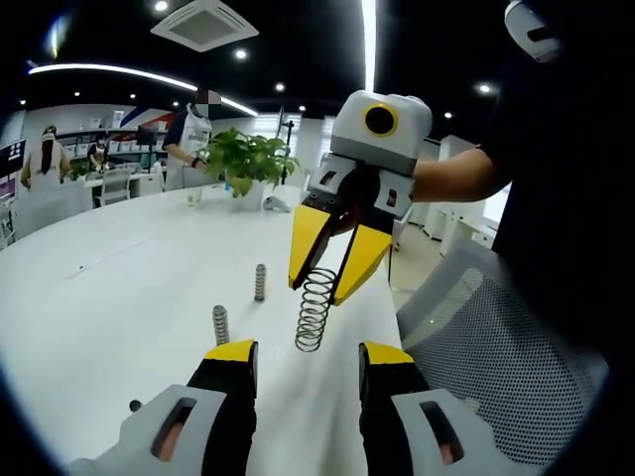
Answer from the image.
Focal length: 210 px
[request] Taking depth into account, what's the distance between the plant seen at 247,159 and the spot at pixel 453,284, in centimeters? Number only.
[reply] 74.2
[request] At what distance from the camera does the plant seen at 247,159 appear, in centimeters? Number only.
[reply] 70.7
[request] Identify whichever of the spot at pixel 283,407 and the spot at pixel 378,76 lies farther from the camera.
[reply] spot at pixel 378,76
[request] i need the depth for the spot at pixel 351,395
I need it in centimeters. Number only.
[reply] 17.0
